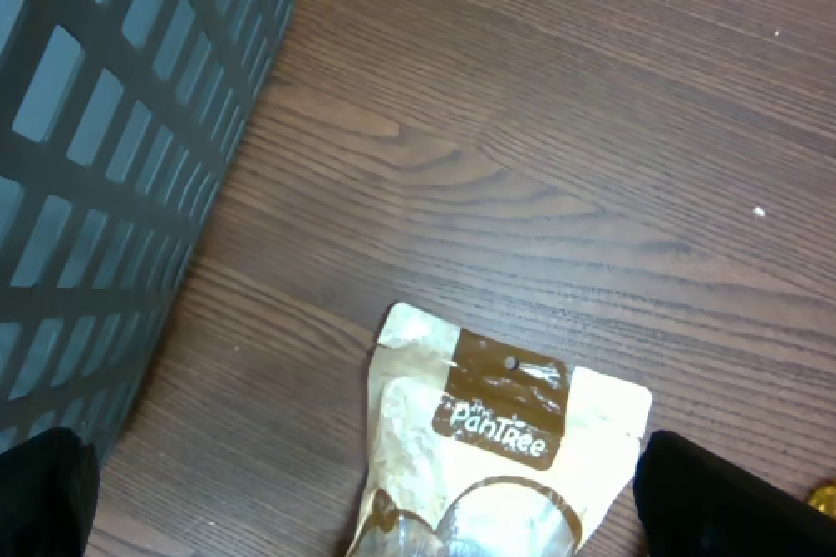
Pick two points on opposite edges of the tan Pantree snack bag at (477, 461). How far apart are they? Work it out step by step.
Physical size ≈ 14.3 cm
Edges: (367, 434), (615, 496)
Size in pixels = √((615 - 367)² + (496 - 434)²) = 256 px
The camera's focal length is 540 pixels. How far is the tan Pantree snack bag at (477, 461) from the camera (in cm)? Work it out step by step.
Distance = focal length × physical size / size in pixels = 540 × 14.3 / 256 = 30.2 cm
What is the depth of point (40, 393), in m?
0.194
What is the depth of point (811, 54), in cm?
32.3
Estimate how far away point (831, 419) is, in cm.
30.7
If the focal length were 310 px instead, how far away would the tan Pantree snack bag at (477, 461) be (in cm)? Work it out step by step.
Distance = focal length × physical size / size in pixels = 310 × 14.3 / 256 = 17.3 cm
